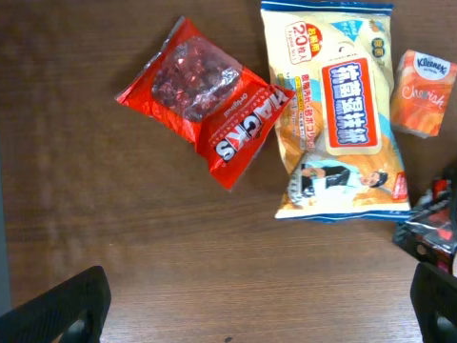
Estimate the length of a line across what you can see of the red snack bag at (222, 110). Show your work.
Actual size ≈ 13.8 cm
Edges: (155, 56), (262, 142)
Apparent size = √((262 − 155)² + (142 − 56)²) = 137 px
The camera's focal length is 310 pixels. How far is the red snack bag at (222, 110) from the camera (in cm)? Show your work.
Distance = focal length × actual size / apparent size = 310 × 13.8 / 137 = 31.2 cm
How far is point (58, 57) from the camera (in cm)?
33.8
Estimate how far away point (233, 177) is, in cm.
28.9
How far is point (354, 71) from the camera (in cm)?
29.2
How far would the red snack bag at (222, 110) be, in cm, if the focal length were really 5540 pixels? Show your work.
Distance = focal length × actual size / apparent size = 5540 × 13.8 / 137 = 558.0 cm
